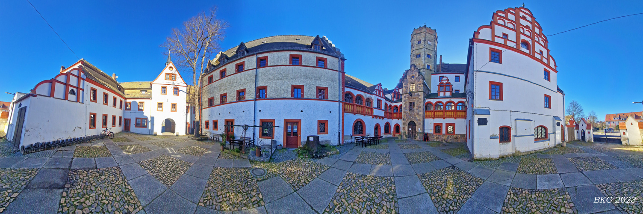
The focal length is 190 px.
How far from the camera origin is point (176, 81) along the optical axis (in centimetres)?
2502

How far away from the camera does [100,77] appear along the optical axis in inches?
861

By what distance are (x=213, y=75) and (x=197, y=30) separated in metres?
5.41

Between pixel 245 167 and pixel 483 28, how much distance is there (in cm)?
1675

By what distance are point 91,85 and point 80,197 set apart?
58.6 feet

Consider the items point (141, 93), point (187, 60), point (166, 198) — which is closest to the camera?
point (166, 198)

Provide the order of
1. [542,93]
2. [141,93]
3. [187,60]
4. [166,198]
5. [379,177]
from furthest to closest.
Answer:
[141,93] → [187,60] → [542,93] → [379,177] → [166,198]

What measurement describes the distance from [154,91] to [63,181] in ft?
72.8

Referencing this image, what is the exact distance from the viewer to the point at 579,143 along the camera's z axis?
1817cm

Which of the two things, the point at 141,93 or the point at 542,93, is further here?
the point at 141,93

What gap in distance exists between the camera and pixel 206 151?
40.7 feet

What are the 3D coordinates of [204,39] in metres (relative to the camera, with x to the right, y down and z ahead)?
(-12.66, -7.32, 20.86)

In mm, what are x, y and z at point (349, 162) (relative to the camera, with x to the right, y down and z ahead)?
(1530, 2979, 10328)

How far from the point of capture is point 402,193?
706cm

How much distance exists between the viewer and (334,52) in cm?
1772

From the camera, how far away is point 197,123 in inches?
800

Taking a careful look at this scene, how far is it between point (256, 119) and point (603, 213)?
16588 millimetres

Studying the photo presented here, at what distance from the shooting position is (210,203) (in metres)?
6.38

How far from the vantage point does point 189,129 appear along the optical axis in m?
25.6

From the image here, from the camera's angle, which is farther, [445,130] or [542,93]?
[445,130]

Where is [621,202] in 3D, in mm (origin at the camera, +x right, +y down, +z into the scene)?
(9657, 3072, 6172)

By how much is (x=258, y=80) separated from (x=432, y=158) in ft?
44.0

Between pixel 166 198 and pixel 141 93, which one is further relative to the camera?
pixel 141 93
